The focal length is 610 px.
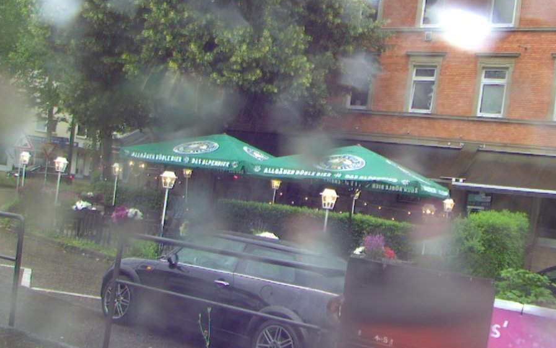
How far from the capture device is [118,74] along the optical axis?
21082 millimetres

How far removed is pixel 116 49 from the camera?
20104 millimetres

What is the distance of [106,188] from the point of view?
25.8 m

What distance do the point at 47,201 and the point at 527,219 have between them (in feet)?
48.5

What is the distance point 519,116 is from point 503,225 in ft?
27.0

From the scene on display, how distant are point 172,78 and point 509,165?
1291 cm

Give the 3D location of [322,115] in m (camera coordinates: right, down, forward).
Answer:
(1.62, -2.11, 23.03)

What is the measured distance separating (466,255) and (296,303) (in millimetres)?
6141

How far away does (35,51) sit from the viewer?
84.5 feet

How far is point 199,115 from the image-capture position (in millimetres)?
21249

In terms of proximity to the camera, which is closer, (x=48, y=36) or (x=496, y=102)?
(x=48, y=36)

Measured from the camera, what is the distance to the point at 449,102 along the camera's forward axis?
2518 cm

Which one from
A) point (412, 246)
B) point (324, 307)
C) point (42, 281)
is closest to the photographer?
point (324, 307)

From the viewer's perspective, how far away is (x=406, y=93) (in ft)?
85.4

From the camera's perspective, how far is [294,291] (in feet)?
21.2

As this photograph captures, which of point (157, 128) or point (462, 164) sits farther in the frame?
point (157, 128)

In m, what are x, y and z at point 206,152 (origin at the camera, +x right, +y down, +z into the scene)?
(-1.86, -0.51, 15.86)

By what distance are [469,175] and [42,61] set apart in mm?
17383

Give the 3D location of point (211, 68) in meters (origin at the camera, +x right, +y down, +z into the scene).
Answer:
(-2.00, -3.02, 18.44)

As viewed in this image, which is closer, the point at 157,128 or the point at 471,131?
the point at 471,131

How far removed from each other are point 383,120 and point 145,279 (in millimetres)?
20122

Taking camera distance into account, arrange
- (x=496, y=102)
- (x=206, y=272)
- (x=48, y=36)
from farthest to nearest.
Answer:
(x=496, y=102)
(x=48, y=36)
(x=206, y=272)

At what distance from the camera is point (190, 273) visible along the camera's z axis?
722 cm
